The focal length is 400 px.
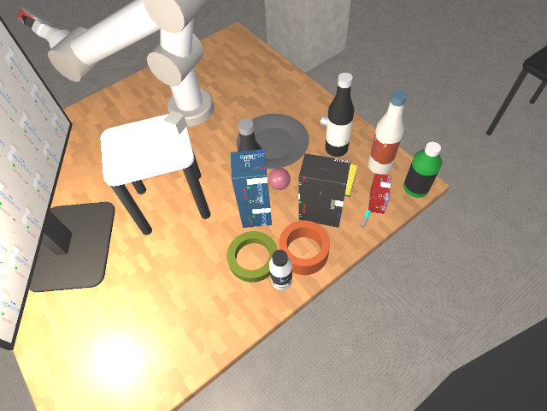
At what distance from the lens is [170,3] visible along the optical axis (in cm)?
80.2

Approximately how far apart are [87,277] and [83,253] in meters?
0.066

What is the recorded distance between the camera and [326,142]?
1025 millimetres

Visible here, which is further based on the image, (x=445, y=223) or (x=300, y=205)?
(x=445, y=223)

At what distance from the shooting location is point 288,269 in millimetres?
788

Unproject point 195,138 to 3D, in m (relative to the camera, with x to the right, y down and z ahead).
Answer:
(-0.214, -0.183, 1.101)

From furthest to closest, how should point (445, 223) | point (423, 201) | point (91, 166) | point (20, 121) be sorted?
point (445, 223)
point (91, 166)
point (423, 201)
point (20, 121)

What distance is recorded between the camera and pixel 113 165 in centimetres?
79.2

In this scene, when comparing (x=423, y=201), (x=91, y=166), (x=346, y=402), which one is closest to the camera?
(x=423, y=201)

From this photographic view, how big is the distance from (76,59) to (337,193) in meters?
0.761

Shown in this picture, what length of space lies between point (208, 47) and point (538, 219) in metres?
1.683

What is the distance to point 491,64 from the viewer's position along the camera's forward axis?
249.2cm

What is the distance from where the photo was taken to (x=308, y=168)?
2.656 feet

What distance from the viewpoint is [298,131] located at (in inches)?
42.53

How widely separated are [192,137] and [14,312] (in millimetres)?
594

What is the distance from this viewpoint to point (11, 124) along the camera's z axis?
2.440ft

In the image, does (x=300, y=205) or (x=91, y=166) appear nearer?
(x=300, y=205)

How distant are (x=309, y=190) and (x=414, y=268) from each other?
116.7 centimetres

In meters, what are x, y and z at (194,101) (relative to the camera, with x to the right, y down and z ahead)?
(-0.214, -0.281, 1.089)

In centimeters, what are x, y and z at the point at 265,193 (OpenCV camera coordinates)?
(-1.7, -2.5, 82.9)

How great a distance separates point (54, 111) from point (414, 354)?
4.937 ft

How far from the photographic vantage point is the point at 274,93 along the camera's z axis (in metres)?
1.179

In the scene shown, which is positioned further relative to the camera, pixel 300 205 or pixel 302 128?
pixel 302 128
